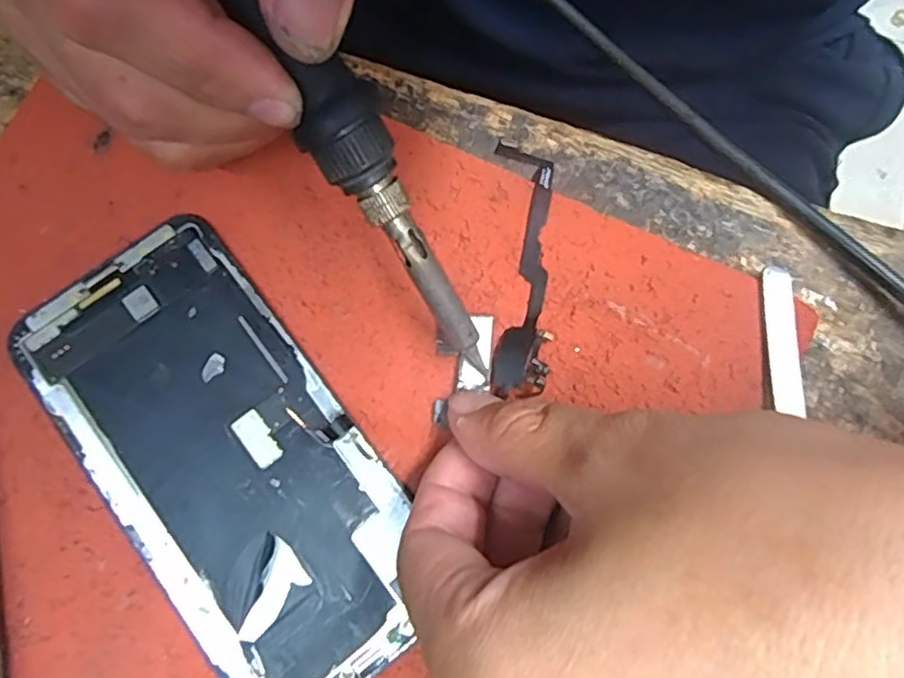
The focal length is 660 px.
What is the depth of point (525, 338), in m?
0.200
